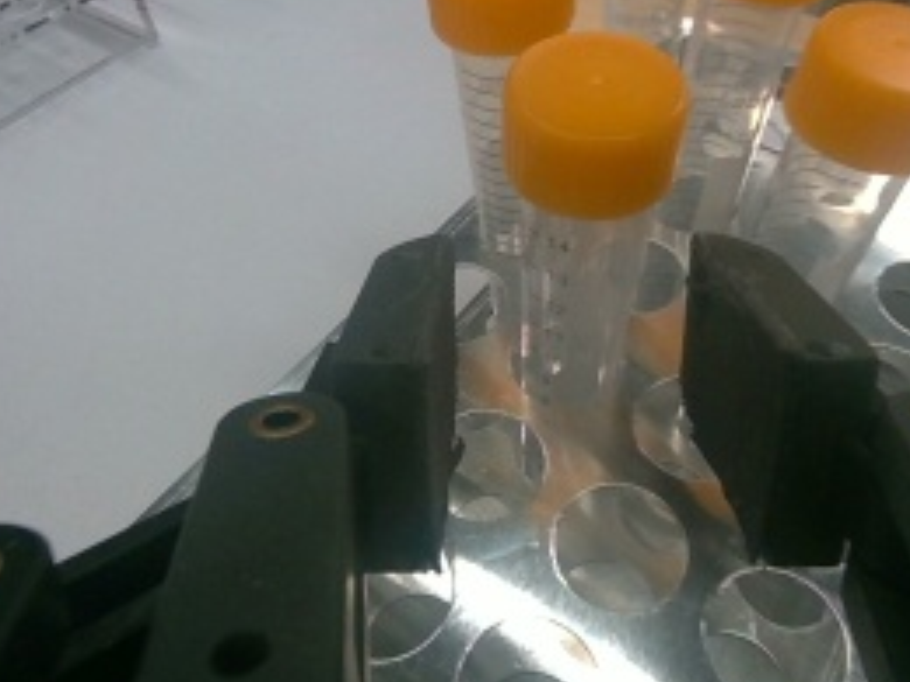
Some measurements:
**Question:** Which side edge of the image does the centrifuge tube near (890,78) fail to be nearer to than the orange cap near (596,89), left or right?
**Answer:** left

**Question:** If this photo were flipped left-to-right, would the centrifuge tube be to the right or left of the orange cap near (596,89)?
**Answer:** left

